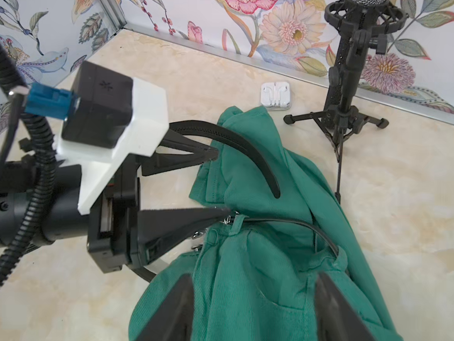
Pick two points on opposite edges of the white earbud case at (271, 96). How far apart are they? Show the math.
True size: about 5.8 cm
Opposite edges: (260, 97), (290, 95)
Size in the image = sqrt((290 - 260)^2 + (97 - 95)^2) = 30 px
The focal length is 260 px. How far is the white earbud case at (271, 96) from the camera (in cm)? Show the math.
Depth = focal length * true size / size in the image = 260 * 5.8 / 30 = 50.3 cm
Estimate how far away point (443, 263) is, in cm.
32.5
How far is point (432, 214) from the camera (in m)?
0.358
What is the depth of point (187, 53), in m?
0.622
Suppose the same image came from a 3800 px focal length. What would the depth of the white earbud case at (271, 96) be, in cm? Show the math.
Depth = focal length * true size / size in the image = 3800 * 5.8 / 30 = 734.7 cm
